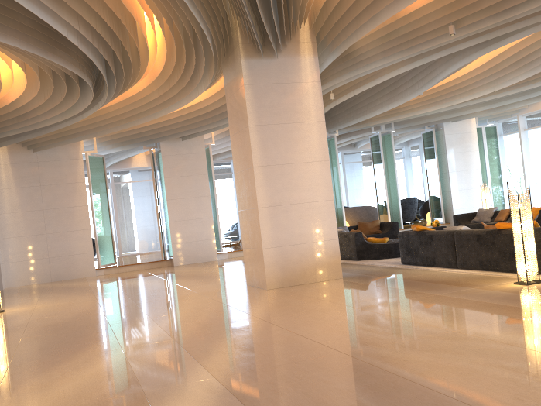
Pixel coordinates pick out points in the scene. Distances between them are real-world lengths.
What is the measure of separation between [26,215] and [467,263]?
13130 mm

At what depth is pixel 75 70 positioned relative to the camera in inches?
408

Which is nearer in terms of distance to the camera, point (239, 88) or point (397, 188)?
point (239, 88)

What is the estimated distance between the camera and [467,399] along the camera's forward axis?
3.65 meters

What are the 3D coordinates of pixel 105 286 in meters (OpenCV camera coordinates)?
(-3.53, 1.80, 15.14)

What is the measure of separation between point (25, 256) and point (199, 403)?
51.6ft

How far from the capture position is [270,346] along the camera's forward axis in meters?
5.88

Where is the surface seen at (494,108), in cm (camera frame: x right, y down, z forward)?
(683, -288, 2052)

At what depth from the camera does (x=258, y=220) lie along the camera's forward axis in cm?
1051

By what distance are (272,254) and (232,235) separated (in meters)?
17.6

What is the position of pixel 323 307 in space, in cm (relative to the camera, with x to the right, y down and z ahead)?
(61, 120, 779)

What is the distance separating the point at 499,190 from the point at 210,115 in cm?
1148

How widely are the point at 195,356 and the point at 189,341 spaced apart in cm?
84

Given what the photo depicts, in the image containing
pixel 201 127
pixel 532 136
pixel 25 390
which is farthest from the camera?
pixel 532 136

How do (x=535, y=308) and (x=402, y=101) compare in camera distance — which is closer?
(x=535, y=308)

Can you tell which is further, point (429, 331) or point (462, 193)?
point (462, 193)

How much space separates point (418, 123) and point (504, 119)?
11.6 ft

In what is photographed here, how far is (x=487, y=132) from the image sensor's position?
2329cm

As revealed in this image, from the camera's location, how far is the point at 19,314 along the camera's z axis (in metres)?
11.3

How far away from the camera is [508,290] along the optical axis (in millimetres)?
7391

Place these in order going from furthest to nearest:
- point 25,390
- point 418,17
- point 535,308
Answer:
point 418,17 > point 535,308 > point 25,390

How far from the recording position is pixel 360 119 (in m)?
19.6

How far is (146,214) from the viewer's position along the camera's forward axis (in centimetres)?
2711
